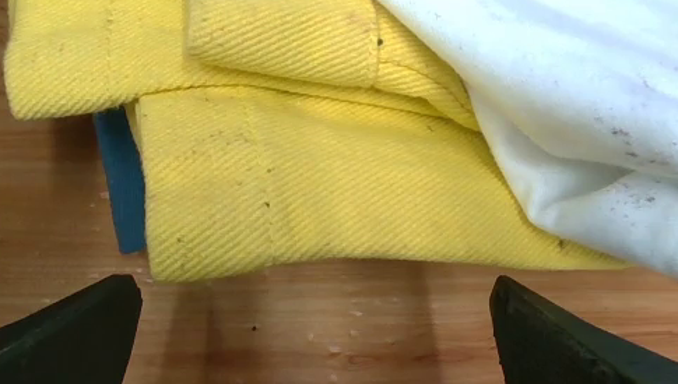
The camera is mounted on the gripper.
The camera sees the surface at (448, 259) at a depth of 12.7 centimetres.
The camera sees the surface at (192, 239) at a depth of 11.0 centimetres.
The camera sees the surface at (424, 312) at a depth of 19.2 centimetres.
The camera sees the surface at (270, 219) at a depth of 11.3 centimetres.
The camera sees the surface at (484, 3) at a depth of 12.4 centimetres.
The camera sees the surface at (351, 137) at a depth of 12.7 centimetres.
